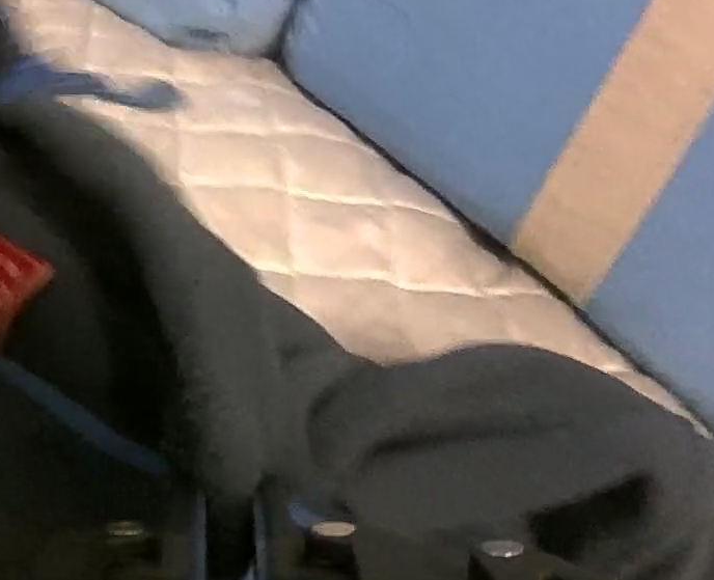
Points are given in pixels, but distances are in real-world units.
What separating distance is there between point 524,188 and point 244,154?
133 mm

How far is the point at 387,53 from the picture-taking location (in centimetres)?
36.1

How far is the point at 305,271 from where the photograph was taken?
1.058 ft

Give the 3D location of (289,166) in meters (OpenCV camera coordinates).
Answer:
(-0.032, -0.059, 0.365)

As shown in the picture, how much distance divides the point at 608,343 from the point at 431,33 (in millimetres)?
163

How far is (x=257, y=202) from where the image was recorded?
343 millimetres

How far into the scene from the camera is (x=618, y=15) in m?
0.29

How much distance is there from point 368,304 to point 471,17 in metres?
0.14

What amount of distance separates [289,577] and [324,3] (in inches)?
13.31

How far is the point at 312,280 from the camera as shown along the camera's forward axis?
12.59 inches

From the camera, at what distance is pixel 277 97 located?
404mm

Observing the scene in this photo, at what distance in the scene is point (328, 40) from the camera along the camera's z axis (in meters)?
0.38

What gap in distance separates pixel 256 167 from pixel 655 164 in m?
0.18

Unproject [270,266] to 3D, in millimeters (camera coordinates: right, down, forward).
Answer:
(-36, -10, 318)

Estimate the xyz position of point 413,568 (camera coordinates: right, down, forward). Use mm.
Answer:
(7, 33, 88)

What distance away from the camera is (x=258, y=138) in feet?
1.23

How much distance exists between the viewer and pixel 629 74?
0.30m

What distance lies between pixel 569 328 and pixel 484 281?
0.04 meters
